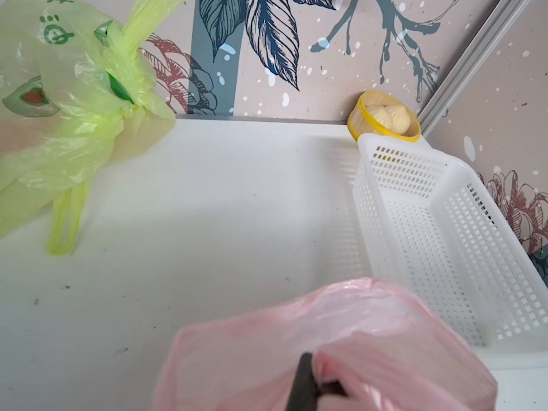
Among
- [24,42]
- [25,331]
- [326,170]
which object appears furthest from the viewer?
[326,170]

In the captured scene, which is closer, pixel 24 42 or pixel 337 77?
pixel 24 42

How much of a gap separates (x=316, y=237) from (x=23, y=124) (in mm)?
355

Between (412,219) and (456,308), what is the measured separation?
0.165 metres

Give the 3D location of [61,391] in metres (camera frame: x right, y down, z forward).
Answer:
(-0.181, 0.151, 0.299)

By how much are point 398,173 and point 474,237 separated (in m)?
0.172

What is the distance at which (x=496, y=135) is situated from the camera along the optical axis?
0.689 meters

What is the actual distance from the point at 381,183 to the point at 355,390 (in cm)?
52.8

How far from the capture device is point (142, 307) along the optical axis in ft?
1.166

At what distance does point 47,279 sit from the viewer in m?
0.349

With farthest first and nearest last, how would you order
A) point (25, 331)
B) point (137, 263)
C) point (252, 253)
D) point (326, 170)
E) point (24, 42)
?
point (326, 170) → point (252, 253) → point (137, 263) → point (25, 331) → point (24, 42)

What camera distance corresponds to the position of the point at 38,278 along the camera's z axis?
1.137 ft

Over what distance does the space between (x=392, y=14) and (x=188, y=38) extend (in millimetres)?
415

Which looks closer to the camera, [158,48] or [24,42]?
[24,42]

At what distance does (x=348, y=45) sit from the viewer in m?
0.621

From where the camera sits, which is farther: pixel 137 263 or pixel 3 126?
pixel 137 263

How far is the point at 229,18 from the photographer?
509 millimetres

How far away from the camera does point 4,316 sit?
0.321 meters

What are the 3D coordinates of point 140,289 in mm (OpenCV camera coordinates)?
(-144, 86, 366)

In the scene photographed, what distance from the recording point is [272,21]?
53.5 centimetres

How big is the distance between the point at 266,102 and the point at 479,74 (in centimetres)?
55.3

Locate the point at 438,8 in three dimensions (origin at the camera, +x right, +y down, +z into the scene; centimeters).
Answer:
(36.9, -41.2, 62.4)

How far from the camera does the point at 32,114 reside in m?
0.278
